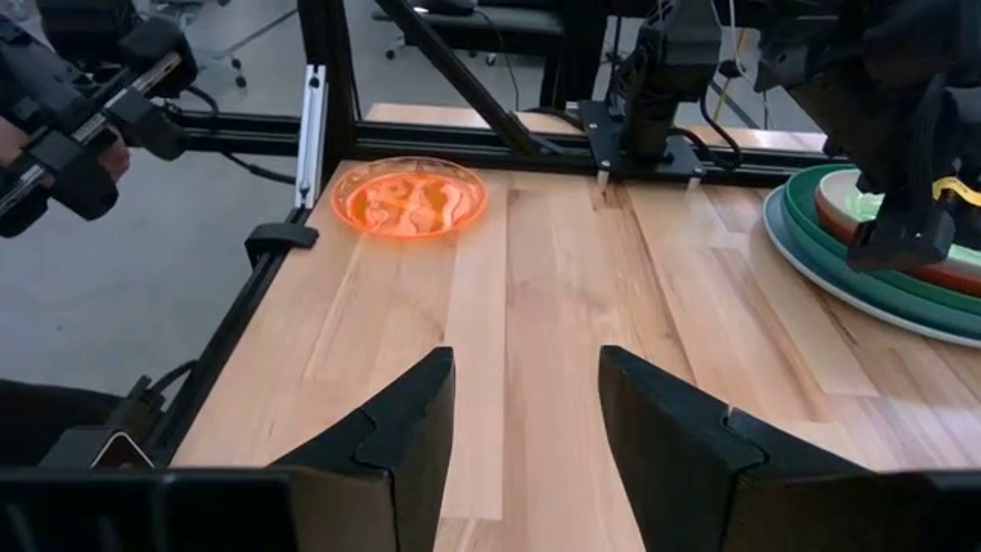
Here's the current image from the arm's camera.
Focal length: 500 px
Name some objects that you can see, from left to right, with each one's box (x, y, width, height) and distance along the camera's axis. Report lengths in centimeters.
1. orange transparent plate: [331, 156, 156, 83], 50.9 cm
2. green plate: [763, 187, 218, 161], 48.2 cm
3. green plate: [782, 196, 199, 138], 38.8 cm
4. green plate: [783, 164, 198, 152], 48.6 cm

